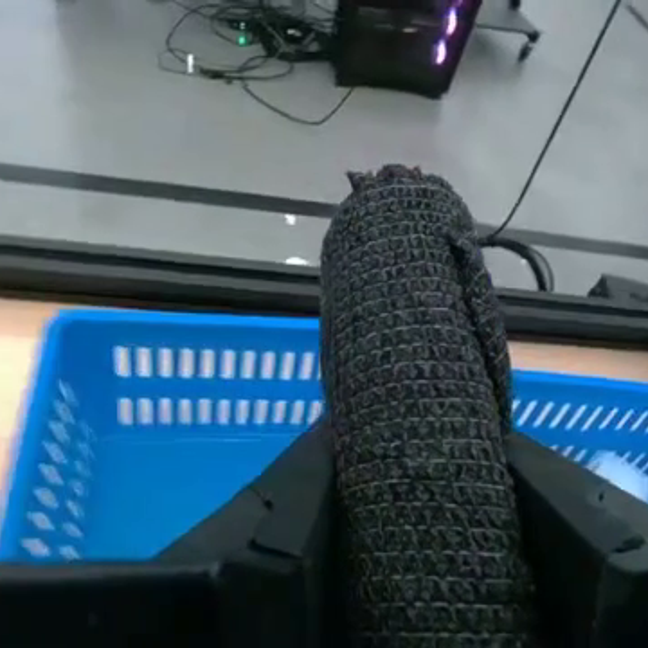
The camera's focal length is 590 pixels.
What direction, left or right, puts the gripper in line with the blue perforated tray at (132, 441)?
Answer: Left
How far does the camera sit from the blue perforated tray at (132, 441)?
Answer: 8.4 inches
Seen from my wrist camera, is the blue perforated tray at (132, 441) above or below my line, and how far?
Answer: 2.2 inches down
